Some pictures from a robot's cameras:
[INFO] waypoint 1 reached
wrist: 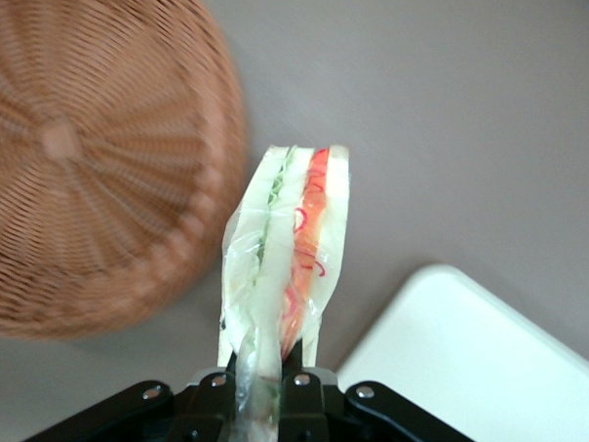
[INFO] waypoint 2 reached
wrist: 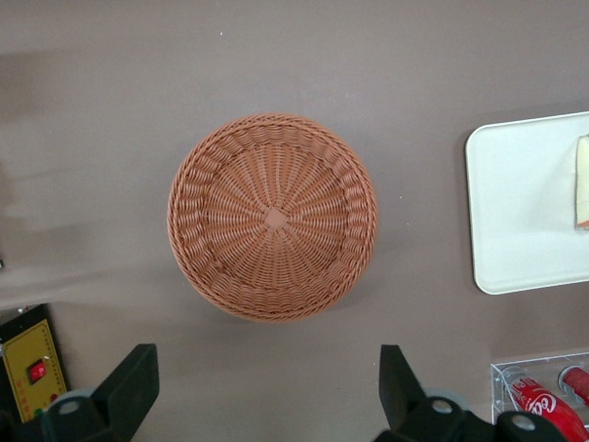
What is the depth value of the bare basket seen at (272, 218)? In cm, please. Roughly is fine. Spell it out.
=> fifty-seven centimetres
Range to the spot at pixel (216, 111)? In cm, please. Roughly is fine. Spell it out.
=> fifty-six centimetres
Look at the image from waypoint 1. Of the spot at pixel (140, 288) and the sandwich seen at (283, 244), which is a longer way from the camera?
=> the spot at pixel (140, 288)
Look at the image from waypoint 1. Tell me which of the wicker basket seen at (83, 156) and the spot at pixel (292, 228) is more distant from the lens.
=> the wicker basket seen at (83, 156)
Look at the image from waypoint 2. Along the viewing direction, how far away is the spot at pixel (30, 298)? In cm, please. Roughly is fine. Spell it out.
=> fifty-nine centimetres
